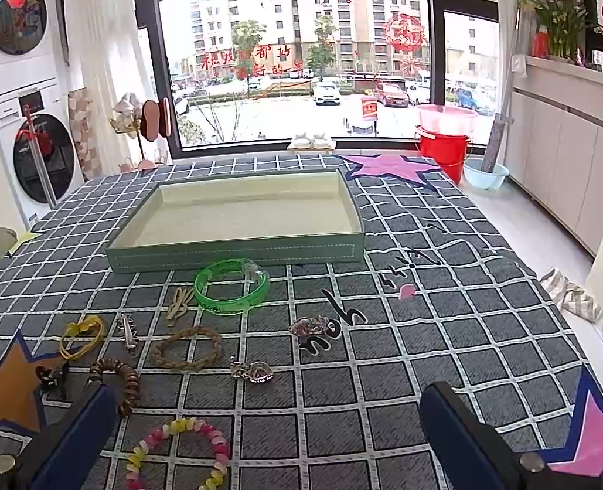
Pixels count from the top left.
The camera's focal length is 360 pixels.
Measured from the camera, point (x=108, y=324) is 1 foot away.
The nearer to the camera, of point (x=84, y=419) and point (x=276, y=86), is point (x=84, y=419).
The camera sees point (x=515, y=128) at a depth of 6 feet.
From where the picture was taken, point (x=449, y=88) is about 7 feet away.
The 3D distance between point (x=449, y=88) and point (x=108, y=324) comes to 8 feet.
Point (x=460, y=29) sits 6 feet from the camera.
Measured point to point, point (x=276, y=86) and point (x=125, y=431) are 7 feet apart.
The Euclidean distance from point (x=84, y=419) to point (x=515, y=128) measures 8 feet.
